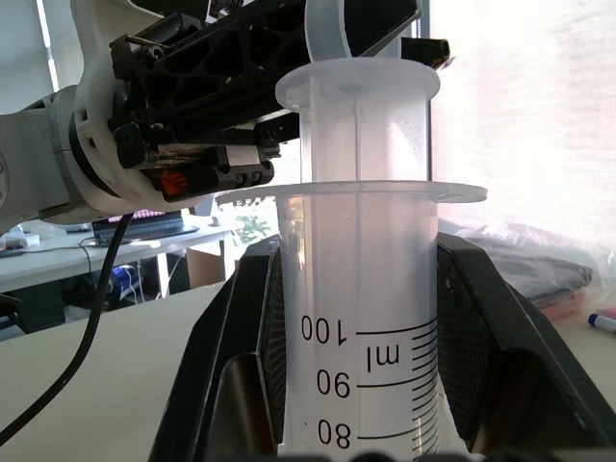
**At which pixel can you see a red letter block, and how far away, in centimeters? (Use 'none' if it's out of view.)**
none

**Any syringe in view? (yes/no)**
Yes.

